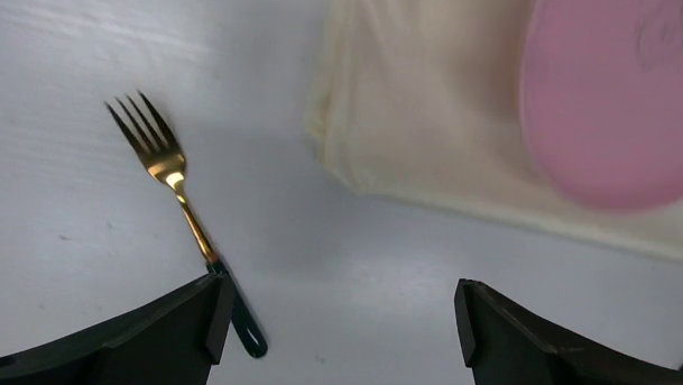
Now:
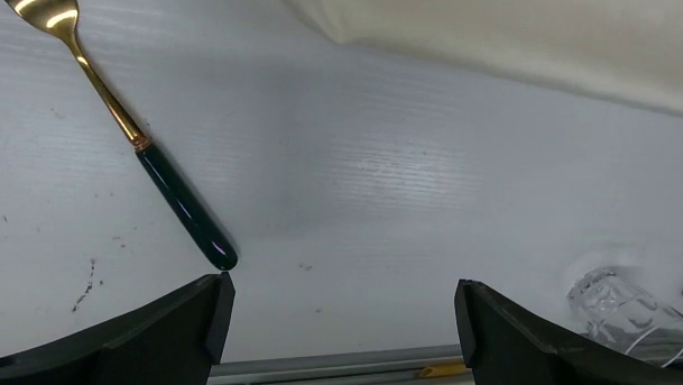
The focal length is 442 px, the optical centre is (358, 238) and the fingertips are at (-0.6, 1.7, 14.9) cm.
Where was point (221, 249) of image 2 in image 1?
[254, 338]
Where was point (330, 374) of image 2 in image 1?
out of view
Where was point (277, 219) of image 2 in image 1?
[302, 318]
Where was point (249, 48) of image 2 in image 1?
[297, 196]
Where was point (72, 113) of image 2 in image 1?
[166, 236]
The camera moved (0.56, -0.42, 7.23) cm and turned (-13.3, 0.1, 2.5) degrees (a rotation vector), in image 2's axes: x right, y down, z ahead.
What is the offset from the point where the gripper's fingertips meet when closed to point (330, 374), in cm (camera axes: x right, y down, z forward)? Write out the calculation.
Match in image 1: out of view, so can't triangulate
Estimated depth ≈ 34.6 cm
Right of the camera = (x − centre x) × depth ÷ focal length = (330 − 358) × 34.6 ÷ 442 = -2.2 cm
Down from the camera = (y − centre y) × depth ÷ focal length = (374 − 238) × 34.6 ÷ 442 = 10.6 cm
Offset = (right, down, depth) − fingertips = (-2.2, 10.6, 34.6) − (-0.6, 1.7, 14.9) = (-1.6, 8.9, 19.7) cm
Between the fingers? no
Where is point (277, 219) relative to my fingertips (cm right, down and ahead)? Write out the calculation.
Match in image 1: (302, 318)
Lens distortion: small
Without the rotation = (302, 318) rotated by (13.3, -0.1, -2.5) degrees = (303, 217)
Disparity in x = 303 − 277 = 26 px
Pixels from centre = 303 − 358 = -55 px
Depth = (focal length × move right − pixels from centre × move ahead) ÷ disparity = (442 × 0.56 − (-55) × 7.23) ÷ 26 = (247.52 − (-397.65)) ÷ 26 = 645.17 ÷ 26 = 24.8 cm
Right of the camera = (x − centre x) × depth ÷ focal length = (277 − 358) × 24.8 ÷ 442 = -4.5 cm
Down from the camera = (y − centre y) × depth ÷ focal length = (219 − 238) × 24.8 ÷ 442 = -1.1 cm
Offset = (right, down, depth) − fingertips = (-4.5, -1.1, 24.8) − (-0.6, 1.7, 14.9) = (-3.9, -2.8, 9.9) cm
Between the fingers? no
